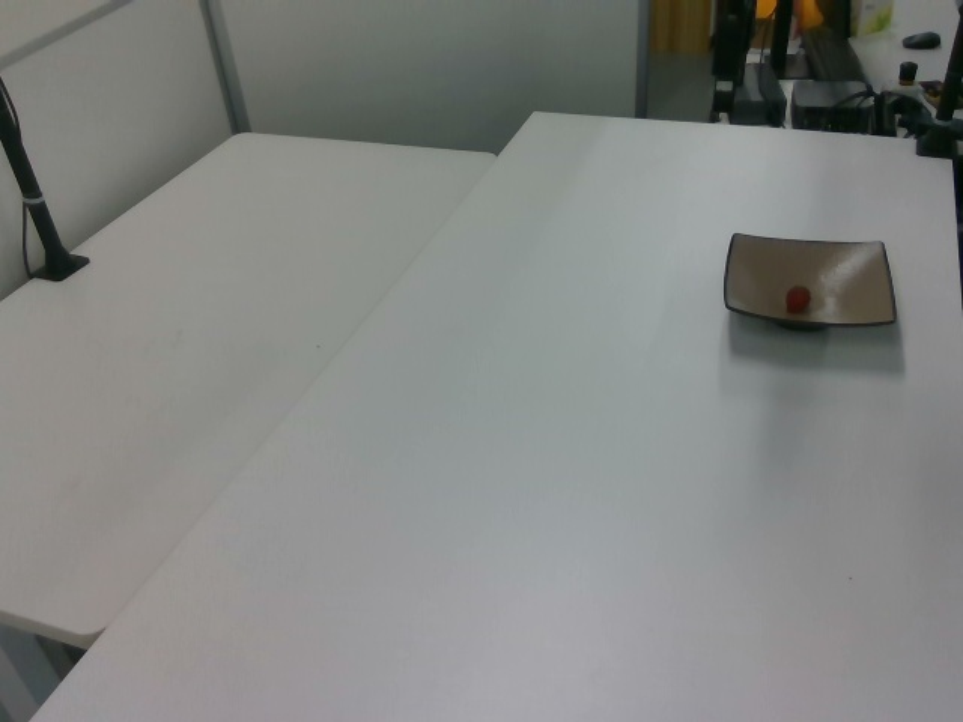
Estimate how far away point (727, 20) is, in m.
0.927
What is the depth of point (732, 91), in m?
0.981
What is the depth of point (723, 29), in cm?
93.1
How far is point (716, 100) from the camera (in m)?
0.984
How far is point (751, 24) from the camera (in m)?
0.963
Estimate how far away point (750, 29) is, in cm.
96.3
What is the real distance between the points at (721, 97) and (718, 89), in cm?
0.9
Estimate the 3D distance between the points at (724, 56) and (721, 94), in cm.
3.9
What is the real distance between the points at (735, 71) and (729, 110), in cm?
5.6
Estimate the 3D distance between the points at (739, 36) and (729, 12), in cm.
3.8
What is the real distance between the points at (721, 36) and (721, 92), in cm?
6.3
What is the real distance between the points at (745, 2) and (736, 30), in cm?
3.8
